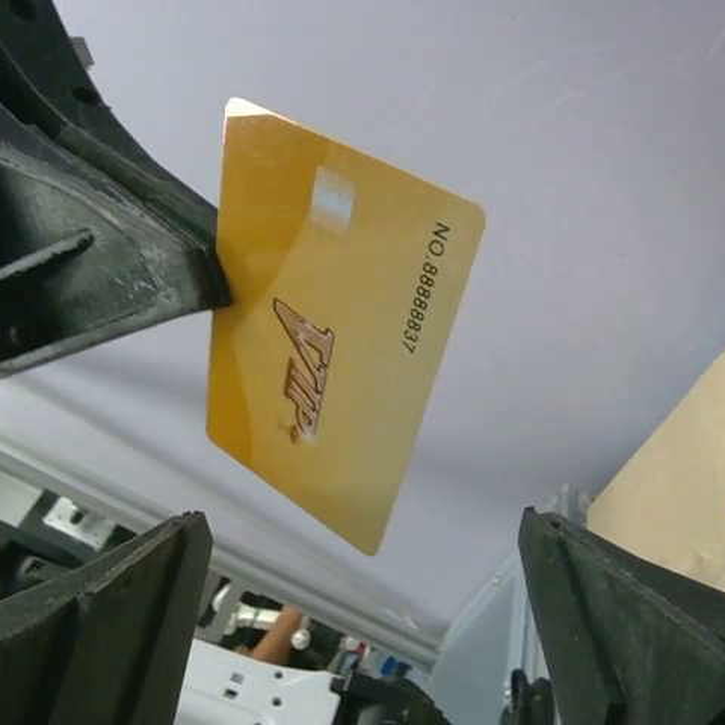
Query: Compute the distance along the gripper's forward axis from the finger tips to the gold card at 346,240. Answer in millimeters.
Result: Approx. 12 mm.
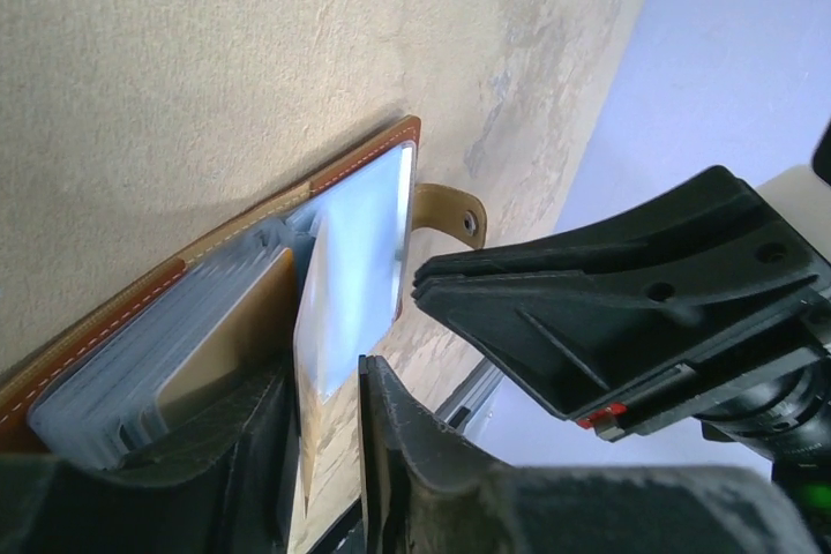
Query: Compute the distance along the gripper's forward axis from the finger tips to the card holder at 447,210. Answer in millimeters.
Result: Approx. 89 mm.
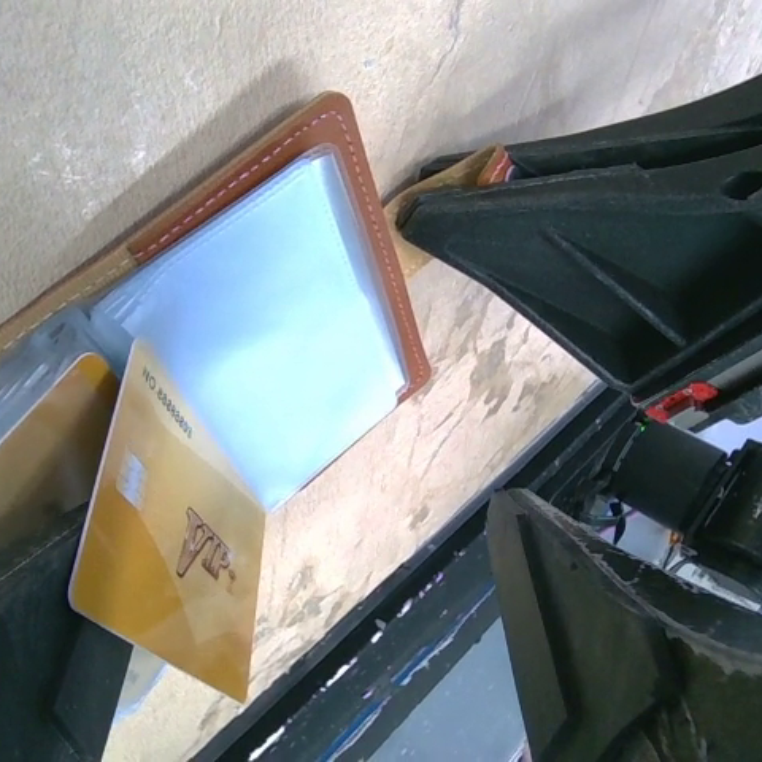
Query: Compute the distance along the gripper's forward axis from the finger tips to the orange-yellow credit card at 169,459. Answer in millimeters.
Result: Approx. 6 mm.
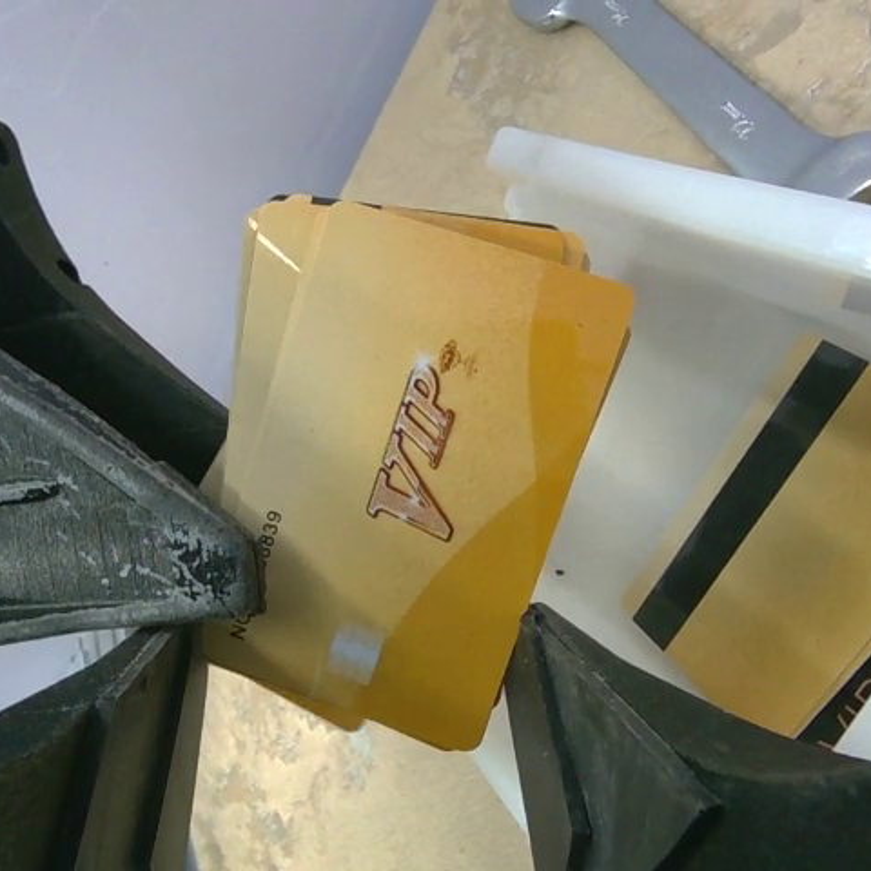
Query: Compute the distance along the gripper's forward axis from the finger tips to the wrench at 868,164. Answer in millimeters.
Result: Approx. 97 mm.
